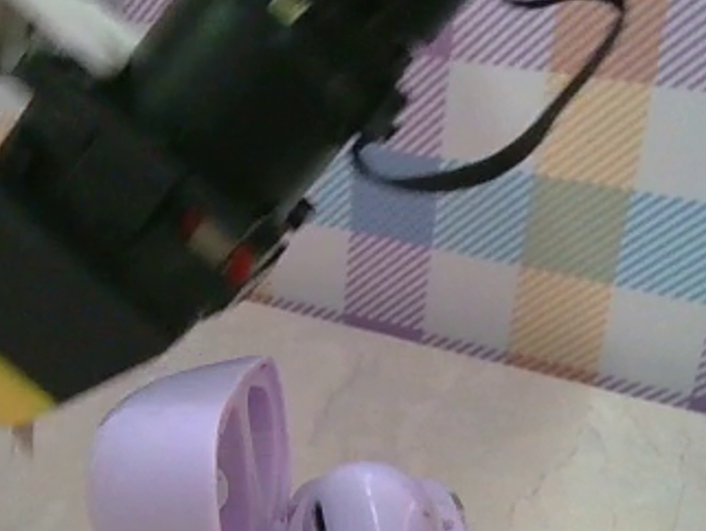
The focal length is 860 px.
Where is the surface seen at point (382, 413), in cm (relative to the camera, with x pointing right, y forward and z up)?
(2.4, 68.4, -11.9)

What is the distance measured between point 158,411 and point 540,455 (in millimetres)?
601

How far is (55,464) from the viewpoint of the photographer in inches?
23.31

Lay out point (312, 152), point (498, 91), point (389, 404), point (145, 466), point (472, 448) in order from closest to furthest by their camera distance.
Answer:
1. point (145, 466)
2. point (312, 152)
3. point (472, 448)
4. point (389, 404)
5. point (498, 91)

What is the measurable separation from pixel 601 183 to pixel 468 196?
123 mm

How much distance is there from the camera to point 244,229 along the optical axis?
19.2cm

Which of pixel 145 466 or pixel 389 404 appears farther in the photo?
pixel 389 404

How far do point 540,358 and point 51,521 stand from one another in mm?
479

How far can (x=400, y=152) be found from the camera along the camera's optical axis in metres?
0.831

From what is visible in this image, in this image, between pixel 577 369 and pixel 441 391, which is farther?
pixel 577 369

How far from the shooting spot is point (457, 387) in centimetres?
73.2

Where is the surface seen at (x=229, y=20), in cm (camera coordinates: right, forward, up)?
(-2.8, 20.3, 5.5)

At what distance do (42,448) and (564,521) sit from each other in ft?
1.215

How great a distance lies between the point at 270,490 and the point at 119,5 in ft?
2.949

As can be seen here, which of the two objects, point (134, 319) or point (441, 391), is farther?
point (441, 391)

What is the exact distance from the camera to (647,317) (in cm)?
77.1

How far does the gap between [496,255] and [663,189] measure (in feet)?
0.528

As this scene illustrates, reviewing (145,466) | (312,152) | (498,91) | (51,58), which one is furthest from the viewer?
(498,91)

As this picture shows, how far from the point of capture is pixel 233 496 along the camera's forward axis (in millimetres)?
80

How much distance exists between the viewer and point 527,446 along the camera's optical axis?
2.127 ft

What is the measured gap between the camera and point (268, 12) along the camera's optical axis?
20.1 centimetres

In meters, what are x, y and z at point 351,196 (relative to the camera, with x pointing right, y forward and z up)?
(-0.001, 0.865, 0.067)

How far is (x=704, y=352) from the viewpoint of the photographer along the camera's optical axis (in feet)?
2.486
